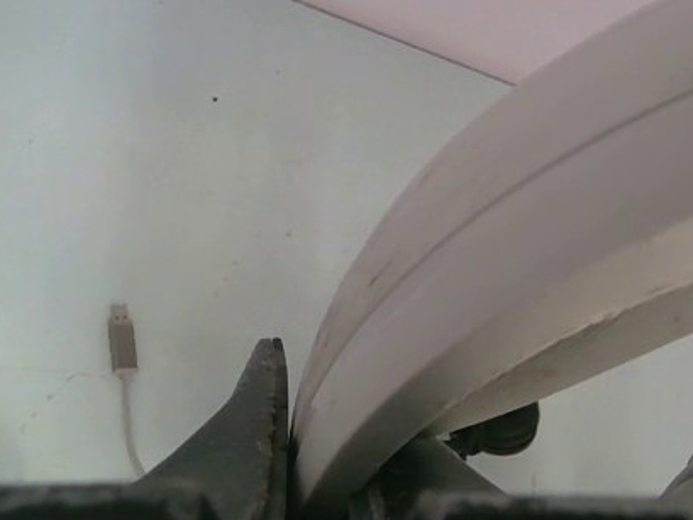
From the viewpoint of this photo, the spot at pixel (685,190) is 6.5 centimeters away.
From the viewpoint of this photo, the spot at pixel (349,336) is 9.1 centimeters away.
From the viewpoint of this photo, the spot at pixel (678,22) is 8.0 centimeters away.
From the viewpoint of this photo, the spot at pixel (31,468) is 47.3 centimeters away.
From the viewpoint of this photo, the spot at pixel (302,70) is 69.2 centimeters away.
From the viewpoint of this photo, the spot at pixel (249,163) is 63.1 centimeters away.
